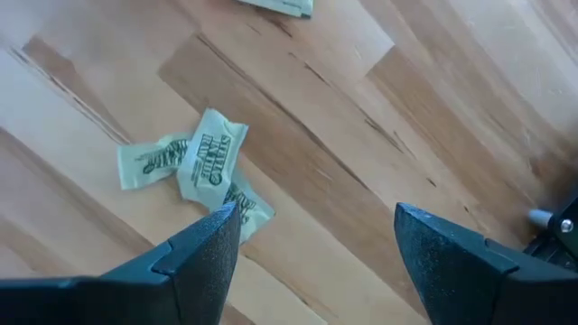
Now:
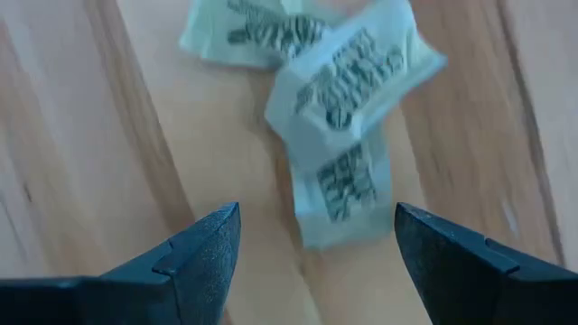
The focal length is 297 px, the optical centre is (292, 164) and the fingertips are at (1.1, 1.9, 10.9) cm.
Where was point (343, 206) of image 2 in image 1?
[243, 214]
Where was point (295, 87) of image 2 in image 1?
[188, 176]
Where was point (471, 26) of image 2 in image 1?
[252, 104]
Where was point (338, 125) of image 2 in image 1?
[216, 182]
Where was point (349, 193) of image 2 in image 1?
[241, 208]
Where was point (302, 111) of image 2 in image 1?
[197, 184]
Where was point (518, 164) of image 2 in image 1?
[312, 149]
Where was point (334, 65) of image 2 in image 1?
[199, 158]
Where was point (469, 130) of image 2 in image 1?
[280, 147]
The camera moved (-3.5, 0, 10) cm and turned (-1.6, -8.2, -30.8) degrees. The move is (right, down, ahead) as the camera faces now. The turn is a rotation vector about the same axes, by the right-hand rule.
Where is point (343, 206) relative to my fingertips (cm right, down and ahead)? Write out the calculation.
Same point in image 1: (243, 214)
Lens distortion: small
Corrected for the turn = (243, 214) rotated by (1.6, 8.2, 30.8) degrees = (268, 185)
Disparity in x = 268 - 343 = -75 px
Pixels from centre = 268 - 292 = -24 px
Depth = (focal length · move right - pixels from centre · move ahead) / disparity = (297 · (-3.5) - (-24) · 10) / (-75) = (-1039.5 - (-240)) / (-75) = -799.5 / (-75) = 10.7 cm
Right of the camera = (x - centre x) · depth / focal length = (343 - 292) · 10.7 / 297 = 1.8 cm
Down from the camera = (y - centre y) · depth / focal length = (206 - 164) · 10.7 / 297 = 1.5 cm
From the fingertips = (right, down, depth) - fingertips = (1.8, 1.5, 10.7) - (1.1, 1.9, 10.9) = (0.7, -0.4, -0.2) cm
Between the fingers? yes
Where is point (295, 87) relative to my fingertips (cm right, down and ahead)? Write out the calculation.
Same point in image 1: (188, 176)
Lens distortion: small
Corrected for the turn = (188, 176) rotated by (1.6, 8.2, 30.8) degrees = (242, 126)
Disparity in x = 242 - 295 = -53 px
Pixels from centre = 242 - 292 = -50 px
Depth = (focal length · move right - pixels from centre · move ahead) / disparity = (297 · (-3.5) - (-50) · 10) / (-53) = (-1039.5 - (-500)) / (-53) = -539.5 / (-53) = 10.2 cm
Right of the camera = (x - centre x) · depth / focal length = (295 - 292) · 10.2 / 297 = 0.1 cm
Down from the camera = (y - centre y) · depth / focal length = (87 - 164) · 10.2 / 297 = -2.6 cm
From the fingertips = (right, down, depth) - fingertips = (0.1, -2.6, 10.2) - (1.1, 1.9, 10.9) = (-1.0, -4.5, -0.7) cm
Between the fingers? no
